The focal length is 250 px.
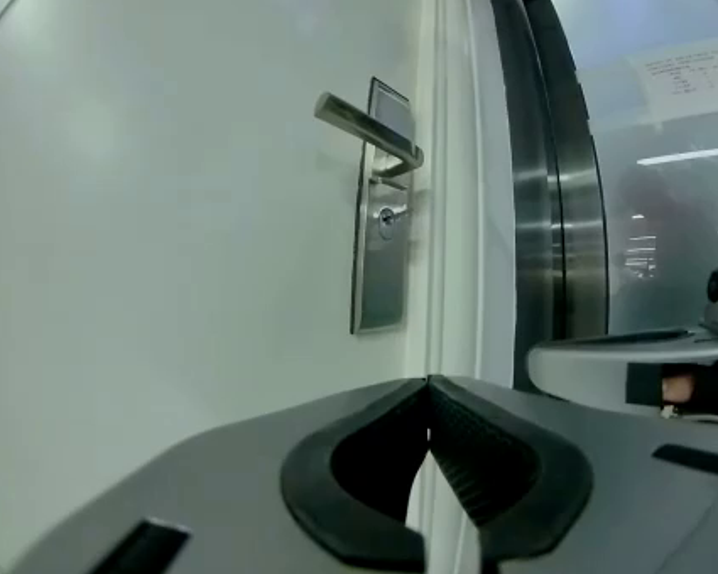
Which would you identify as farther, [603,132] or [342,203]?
[603,132]

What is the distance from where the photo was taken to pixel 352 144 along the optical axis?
275mm

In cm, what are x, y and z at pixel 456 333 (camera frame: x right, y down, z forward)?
(13.2, 6.7, 33.2)

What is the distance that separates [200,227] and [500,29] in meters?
0.946

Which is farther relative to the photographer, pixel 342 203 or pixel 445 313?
pixel 445 313

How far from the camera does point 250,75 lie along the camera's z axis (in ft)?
0.669

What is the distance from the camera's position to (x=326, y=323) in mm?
270

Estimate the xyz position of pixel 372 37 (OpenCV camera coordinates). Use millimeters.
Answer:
(-2, -357, 273)

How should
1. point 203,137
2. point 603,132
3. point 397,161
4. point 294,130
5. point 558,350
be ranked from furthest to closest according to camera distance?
1. point 603,132
2. point 397,161
3. point 294,130
4. point 203,137
5. point 558,350

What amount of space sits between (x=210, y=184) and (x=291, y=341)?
0.157 metres

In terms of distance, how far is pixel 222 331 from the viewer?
215 millimetres

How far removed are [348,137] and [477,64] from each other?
0.334 metres

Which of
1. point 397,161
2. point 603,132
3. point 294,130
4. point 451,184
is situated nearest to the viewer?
point 294,130

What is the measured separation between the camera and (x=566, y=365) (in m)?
0.091

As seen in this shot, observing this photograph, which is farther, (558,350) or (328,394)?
(328,394)

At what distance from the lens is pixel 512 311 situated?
46.7 cm

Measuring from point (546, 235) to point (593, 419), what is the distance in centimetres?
54.9

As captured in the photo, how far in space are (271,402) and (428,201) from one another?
11.40 inches

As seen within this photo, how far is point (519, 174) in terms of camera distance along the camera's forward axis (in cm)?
47.3

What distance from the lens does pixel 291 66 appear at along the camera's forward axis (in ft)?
0.734

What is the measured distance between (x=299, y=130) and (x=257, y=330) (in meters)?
0.199

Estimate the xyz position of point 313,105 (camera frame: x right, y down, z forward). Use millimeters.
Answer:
(-59, -195, 244)

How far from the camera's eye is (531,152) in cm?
46.2
